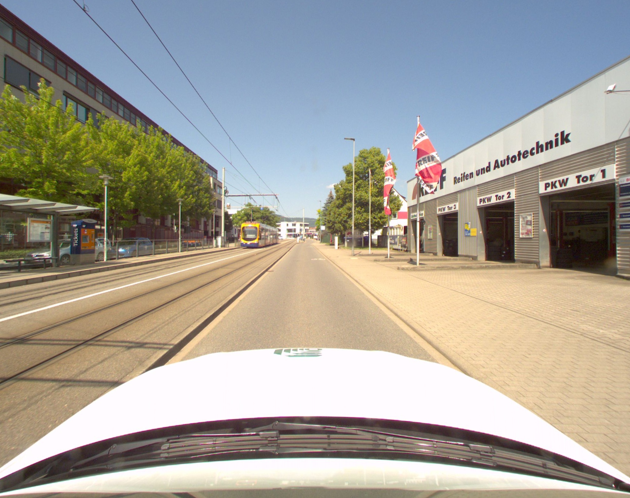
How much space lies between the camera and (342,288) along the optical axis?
877 cm

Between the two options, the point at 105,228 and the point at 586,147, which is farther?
the point at 105,228

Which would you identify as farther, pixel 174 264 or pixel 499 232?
pixel 499 232

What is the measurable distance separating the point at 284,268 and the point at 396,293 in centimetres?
779

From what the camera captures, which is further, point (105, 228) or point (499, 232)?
point (499, 232)

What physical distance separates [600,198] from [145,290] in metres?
18.1

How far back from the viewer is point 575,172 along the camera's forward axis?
11448 millimetres

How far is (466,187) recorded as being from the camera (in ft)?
61.4

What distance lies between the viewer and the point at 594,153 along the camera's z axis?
35.3 ft

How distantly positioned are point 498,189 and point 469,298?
11161mm

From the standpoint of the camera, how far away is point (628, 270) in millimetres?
9864

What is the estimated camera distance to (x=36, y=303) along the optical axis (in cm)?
573

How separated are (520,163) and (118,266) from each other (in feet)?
60.4

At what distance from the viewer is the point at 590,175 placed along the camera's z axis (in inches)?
431

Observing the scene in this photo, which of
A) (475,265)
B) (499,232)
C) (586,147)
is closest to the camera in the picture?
(586,147)

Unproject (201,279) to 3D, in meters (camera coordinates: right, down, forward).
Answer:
(-3.74, 0.98, 9.49)

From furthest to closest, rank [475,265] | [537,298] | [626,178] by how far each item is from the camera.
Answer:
[475,265] → [626,178] → [537,298]

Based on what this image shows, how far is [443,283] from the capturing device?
9.42 meters

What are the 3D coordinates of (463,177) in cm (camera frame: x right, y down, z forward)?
(904, -435, 1887)

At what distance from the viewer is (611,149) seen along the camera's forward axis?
401 inches

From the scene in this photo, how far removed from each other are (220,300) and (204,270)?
20.5 feet

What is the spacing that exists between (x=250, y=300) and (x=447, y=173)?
60.7ft

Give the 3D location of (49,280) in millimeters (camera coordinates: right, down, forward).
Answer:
(-8272, 959, 8698)
